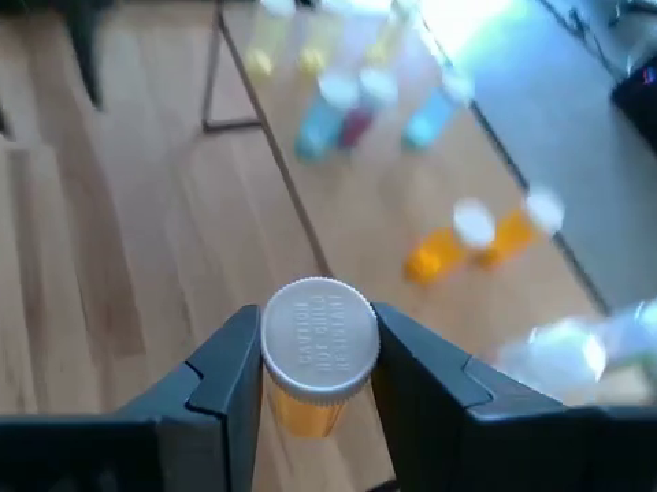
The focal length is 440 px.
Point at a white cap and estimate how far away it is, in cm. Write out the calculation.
Location: (318, 335)
Edges: (320, 278), (320, 403)
Apparent size = 403 - 278 = 125 px
Real size ~ 2.7 cm
Distance from the camera = focal length * real size / apparent size = 440 * 2.7 / 125 = 9.5 cm
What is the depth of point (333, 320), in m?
0.093
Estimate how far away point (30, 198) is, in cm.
40.9
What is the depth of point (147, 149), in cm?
46.5
